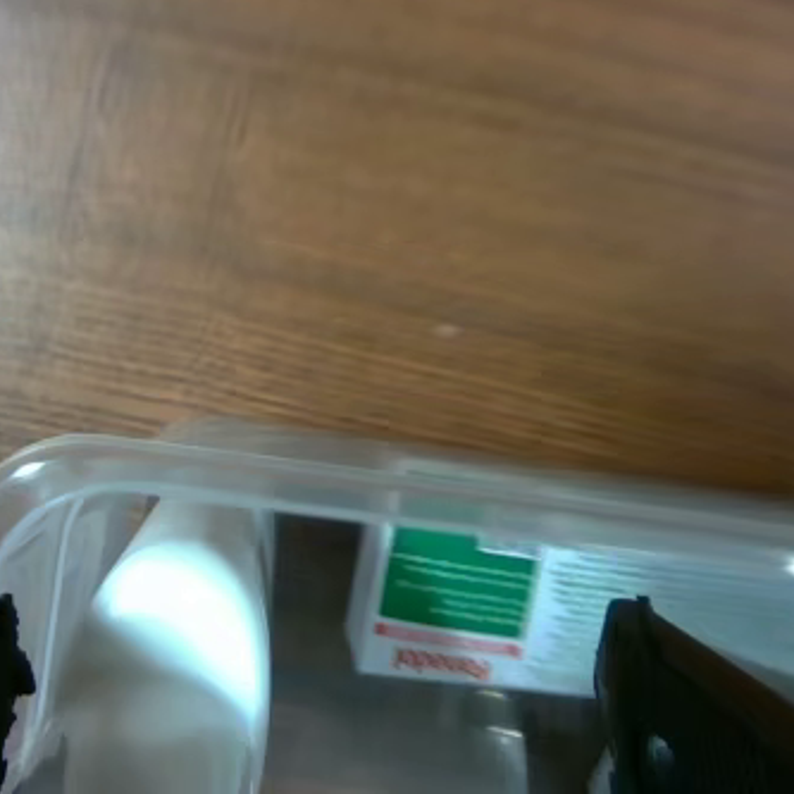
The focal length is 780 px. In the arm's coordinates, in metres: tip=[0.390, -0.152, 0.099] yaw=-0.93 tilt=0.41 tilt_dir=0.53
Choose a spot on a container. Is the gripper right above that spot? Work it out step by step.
Container: at (368, 733)
Where the gripper would land: (289, 472)
Error right in the image ≈ 0.023 m
Error up in the image ≈ -0.072 m
Image right, in the arm's axes = (cos(yaw), sin(yaw)) = (cos(-0.93), sin(-0.93)) = (0.598, -0.802)
Image up, in the arm's axes = (-sin(yaw), cos(yaw)) = (0.802, 0.598)
Move = error right × image right + error up × image up = 0.023 × (0.598, -0.802) + (-0.072) × (0.802, 0.598) = (-0.044, -0.062) m
Target = tip + move = (0.390, -0.152) + (-0.044, -0.062) = (0.346, -0.214) m
Distance to move = √((-0.044)² + (-0.062)²) = 0.076 m
Lined up (within 0.02 m)? 0.076 ≥ 0.02, so no
